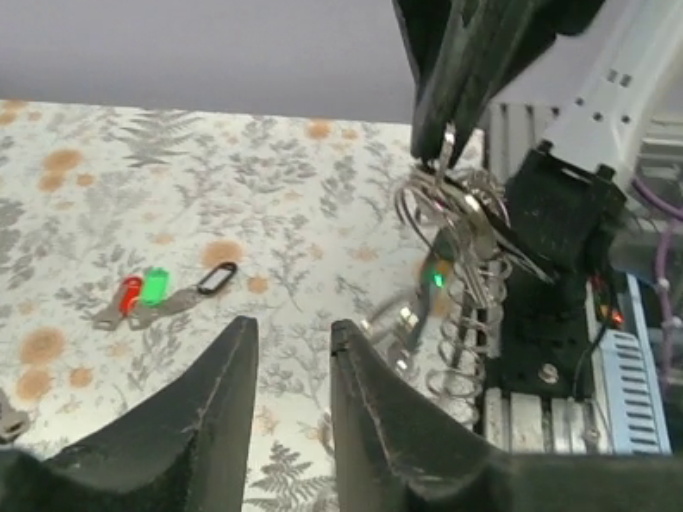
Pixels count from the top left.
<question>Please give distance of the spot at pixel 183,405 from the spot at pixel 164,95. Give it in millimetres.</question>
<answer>846 mm</answer>
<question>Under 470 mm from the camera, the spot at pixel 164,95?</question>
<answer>no</answer>
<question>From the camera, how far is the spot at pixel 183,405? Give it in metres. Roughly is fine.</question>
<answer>0.09 m</answer>
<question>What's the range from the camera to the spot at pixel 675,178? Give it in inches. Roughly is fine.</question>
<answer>30 in</answer>
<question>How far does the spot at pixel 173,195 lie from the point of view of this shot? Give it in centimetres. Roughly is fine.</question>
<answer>71 cm</answer>
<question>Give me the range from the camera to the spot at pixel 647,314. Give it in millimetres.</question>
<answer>587 mm</answer>
